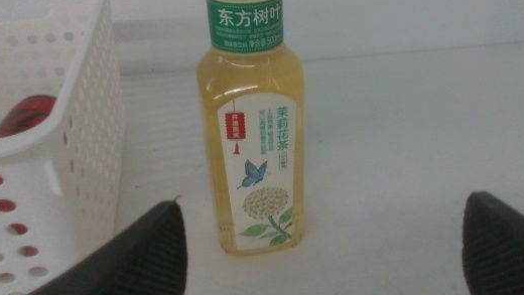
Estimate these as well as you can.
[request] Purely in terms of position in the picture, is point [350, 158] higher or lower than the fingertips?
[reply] higher
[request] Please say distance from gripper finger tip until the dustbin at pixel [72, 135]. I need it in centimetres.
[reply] 16.5
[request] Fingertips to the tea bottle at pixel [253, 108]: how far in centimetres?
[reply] 13.5
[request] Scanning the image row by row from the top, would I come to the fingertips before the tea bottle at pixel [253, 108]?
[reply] no
